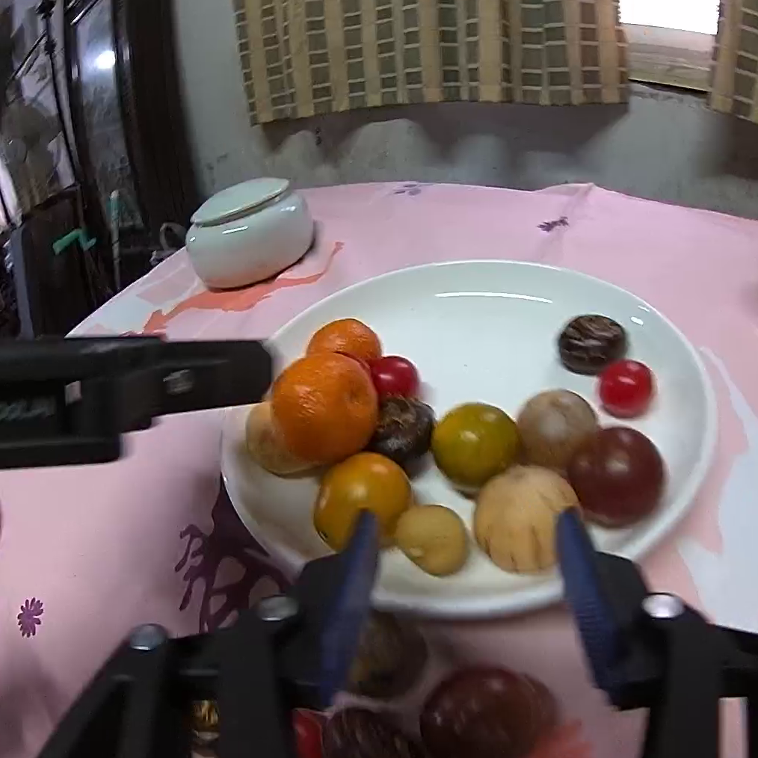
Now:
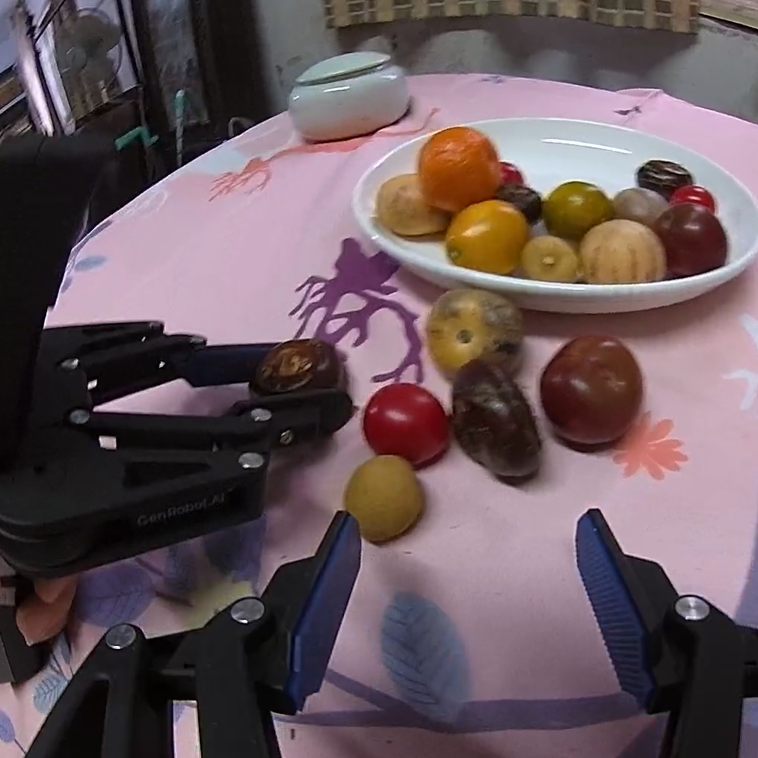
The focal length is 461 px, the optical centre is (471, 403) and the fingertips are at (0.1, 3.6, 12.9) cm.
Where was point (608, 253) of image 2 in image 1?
[503, 535]
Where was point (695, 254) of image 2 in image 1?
[620, 501]
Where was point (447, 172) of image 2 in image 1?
[306, 429]
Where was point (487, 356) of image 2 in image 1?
[363, 685]
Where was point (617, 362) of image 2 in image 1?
[501, 712]
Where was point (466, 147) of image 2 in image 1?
[326, 392]
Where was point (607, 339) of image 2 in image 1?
[494, 676]
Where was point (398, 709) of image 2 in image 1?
out of view
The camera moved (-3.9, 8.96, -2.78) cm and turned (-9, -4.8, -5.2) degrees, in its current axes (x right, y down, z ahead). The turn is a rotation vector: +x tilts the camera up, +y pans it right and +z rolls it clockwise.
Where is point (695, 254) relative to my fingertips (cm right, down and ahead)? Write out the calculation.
Same point in image 1: (620, 501)
Lens distortion: too large to triangulate
Depth by eye ≈ 19.3 cm
Right of the camera ≈ 10.7 cm
Down from the camera ≈ -7.1 cm
Offset = (right, down, depth) - fingertips = (10.7, -7.1, 19.3) - (0.1, 3.6, 12.9) = (10.6, -10.7, 6.4) cm
Between the fingers? no
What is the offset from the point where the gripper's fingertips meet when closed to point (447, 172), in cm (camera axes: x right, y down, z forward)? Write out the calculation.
Same point in image 1: (306, 429)
Lens distortion: too large to triangulate
Depth by eye ≈ 20.7 cm
Right of the camera ≈ -1.2 cm
Down from the camera ≈ -11.4 cm
Offset = (right, down, depth) - fingertips = (-1.2, -11.4, 20.7) - (0.1, 3.6, 12.9) = (-1.3, -15.0, 7.8) cm
Between the fingers? no
